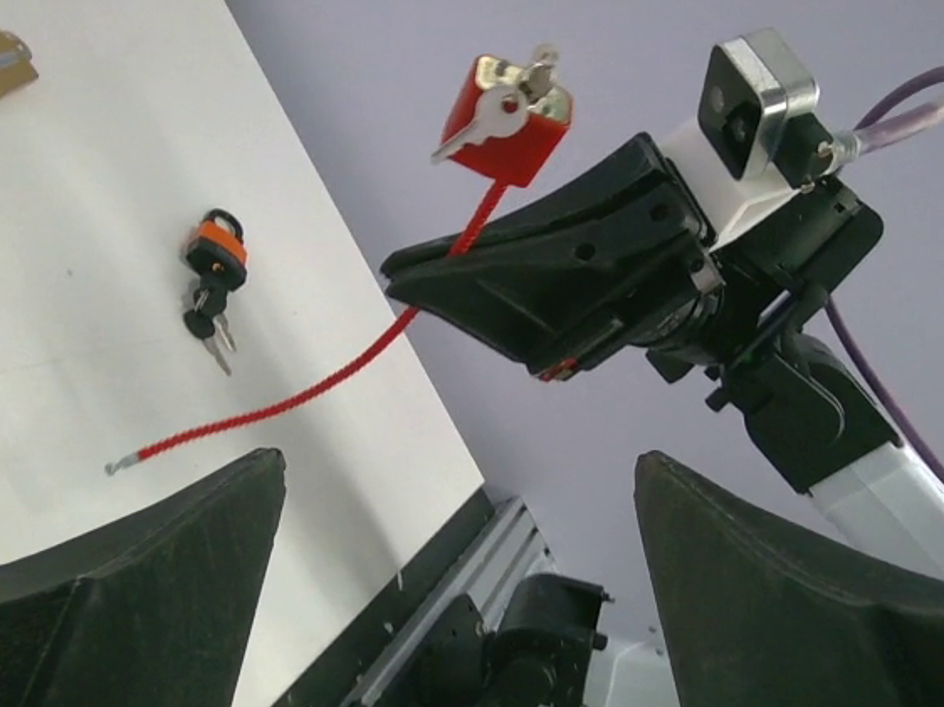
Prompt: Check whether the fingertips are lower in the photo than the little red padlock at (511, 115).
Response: yes

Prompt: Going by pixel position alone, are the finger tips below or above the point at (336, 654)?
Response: above

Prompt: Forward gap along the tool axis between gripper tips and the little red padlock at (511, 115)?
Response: 4.2 in

